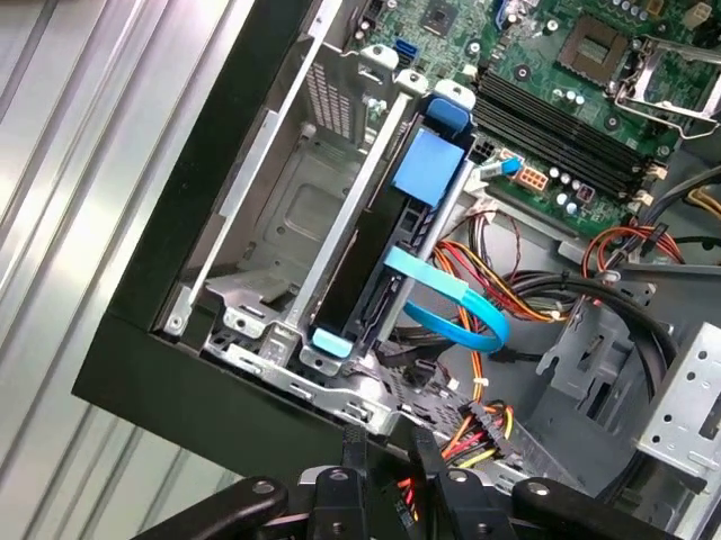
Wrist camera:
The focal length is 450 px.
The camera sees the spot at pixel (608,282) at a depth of 30.5 cm.
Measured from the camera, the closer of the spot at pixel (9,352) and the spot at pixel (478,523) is the spot at pixel (478,523).
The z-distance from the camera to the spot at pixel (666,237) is 29.9 cm.
